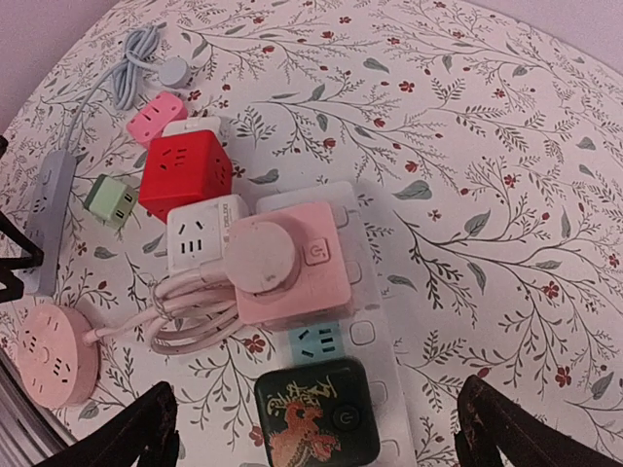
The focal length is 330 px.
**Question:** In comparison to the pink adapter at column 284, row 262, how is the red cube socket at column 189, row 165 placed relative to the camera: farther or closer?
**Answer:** farther

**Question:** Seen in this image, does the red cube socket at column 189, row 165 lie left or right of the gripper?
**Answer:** left

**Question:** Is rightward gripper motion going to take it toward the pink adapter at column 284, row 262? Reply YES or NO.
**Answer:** NO

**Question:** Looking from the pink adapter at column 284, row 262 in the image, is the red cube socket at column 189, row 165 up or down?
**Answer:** up

